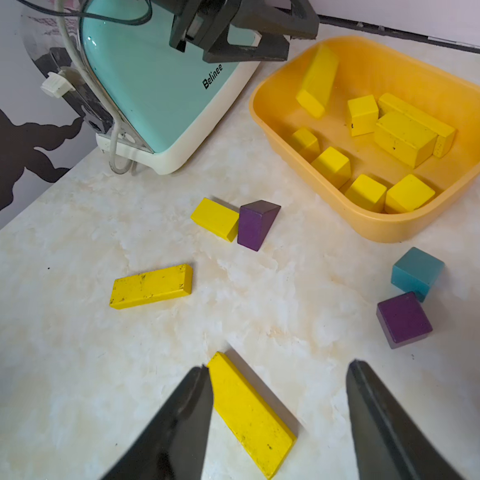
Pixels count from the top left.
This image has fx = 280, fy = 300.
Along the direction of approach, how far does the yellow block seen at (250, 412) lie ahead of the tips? 71 mm
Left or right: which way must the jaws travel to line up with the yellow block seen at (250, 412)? Left
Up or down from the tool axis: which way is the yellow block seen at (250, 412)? Down
